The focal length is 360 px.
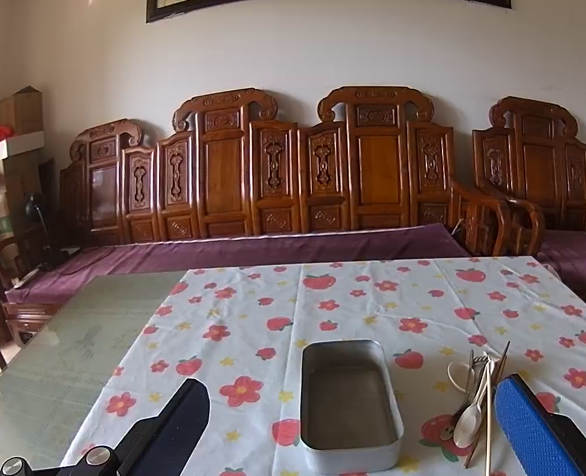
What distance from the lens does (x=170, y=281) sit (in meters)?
0.944

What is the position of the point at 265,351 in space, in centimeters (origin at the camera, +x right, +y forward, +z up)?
(-5.2, 61.0, -20.0)

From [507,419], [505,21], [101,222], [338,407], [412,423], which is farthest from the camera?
[101,222]

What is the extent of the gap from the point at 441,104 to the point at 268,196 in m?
0.909

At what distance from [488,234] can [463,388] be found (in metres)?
0.784

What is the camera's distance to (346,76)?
1504 millimetres

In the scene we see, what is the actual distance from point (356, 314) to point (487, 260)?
45.9 cm

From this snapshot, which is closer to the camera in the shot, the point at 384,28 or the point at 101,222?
the point at 384,28

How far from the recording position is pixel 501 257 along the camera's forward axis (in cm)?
89.6

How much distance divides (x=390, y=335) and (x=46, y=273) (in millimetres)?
1605

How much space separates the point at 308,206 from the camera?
1.579 m

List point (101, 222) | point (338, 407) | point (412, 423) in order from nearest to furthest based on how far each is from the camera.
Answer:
point (412, 423)
point (338, 407)
point (101, 222)

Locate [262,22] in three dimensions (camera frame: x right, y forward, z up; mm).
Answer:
(-185, 1468, 1031)

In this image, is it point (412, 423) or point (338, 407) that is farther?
point (338, 407)

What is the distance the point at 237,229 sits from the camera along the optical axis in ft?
5.365

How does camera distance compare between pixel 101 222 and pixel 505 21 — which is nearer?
pixel 505 21

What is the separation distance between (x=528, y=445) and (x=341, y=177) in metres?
1.520

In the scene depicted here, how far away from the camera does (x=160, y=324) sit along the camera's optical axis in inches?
28.76

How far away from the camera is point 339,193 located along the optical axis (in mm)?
1553

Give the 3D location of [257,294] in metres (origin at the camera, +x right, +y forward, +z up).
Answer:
(-0.085, 0.820, -0.129)

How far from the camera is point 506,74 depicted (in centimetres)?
137.2

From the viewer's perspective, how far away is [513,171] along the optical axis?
4.663 ft

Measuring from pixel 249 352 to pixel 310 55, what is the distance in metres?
1.384
